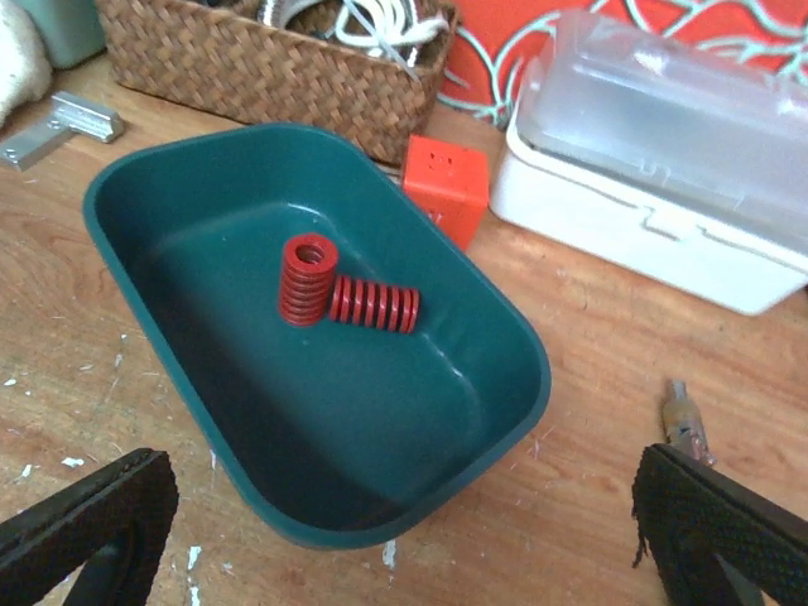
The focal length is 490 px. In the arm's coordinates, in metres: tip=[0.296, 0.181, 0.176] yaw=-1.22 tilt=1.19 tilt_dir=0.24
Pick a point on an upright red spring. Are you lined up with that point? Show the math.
Upright red spring: at (304, 278)
Spot straight below the gripper: (319, 604)
Error right in the picture ≈ -0.029 m
Error up in the picture ≈ 0.145 m
Picture right, in the arm's axes = (cos(yaw), sin(yaw)) = (cos(-1.22), sin(-1.22)) = (0.344, -0.939)
Picture up, in the arm's axes = (-sin(yaw), cos(yaw)) = (0.939, 0.344)
Move = error right * picture right + error up * picture up = -0.029 * (0.344, -0.939) + 0.145 * (0.939, 0.344) = (0.126, 0.077) m
Goal = tip + move = (0.296, 0.181) + (0.126, 0.077) = (0.422, 0.258) m
Distance to move = sqrt(0.126^2 + 0.077^2) = 0.148 m
Lined up (within 0.02 m)? 0.148 >= 0.02, so no
